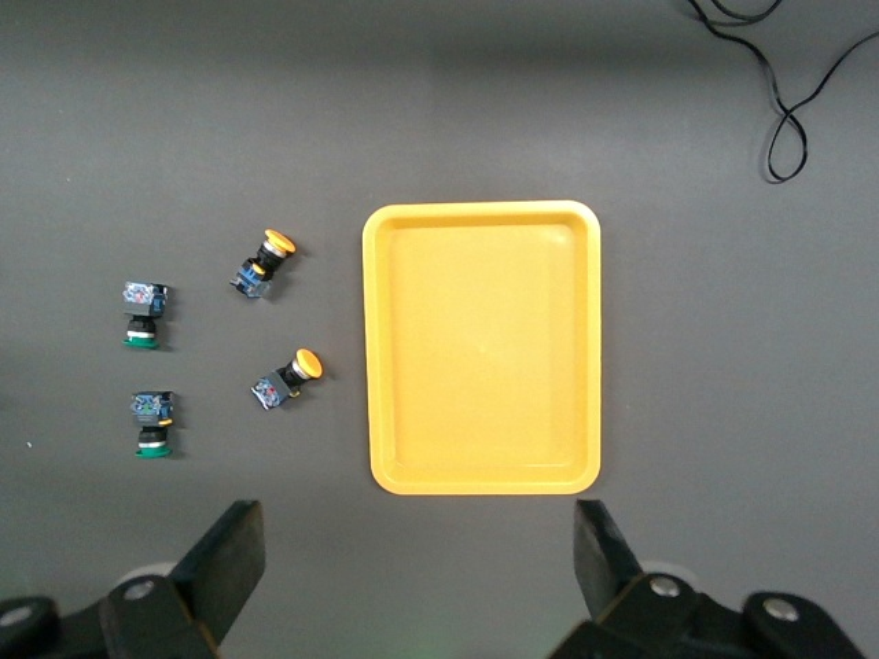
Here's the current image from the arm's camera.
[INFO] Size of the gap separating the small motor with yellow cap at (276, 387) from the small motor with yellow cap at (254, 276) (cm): 8
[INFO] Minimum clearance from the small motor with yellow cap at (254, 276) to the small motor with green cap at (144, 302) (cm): 9
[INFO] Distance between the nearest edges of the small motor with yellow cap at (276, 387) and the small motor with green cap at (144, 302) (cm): 13
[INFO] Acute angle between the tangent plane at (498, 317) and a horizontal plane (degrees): 0
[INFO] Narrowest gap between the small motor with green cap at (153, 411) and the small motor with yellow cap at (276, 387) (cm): 11
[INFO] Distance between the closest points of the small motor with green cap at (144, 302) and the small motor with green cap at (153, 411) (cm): 5
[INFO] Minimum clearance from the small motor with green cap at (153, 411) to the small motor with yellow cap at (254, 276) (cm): 16
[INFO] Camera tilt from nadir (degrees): 6
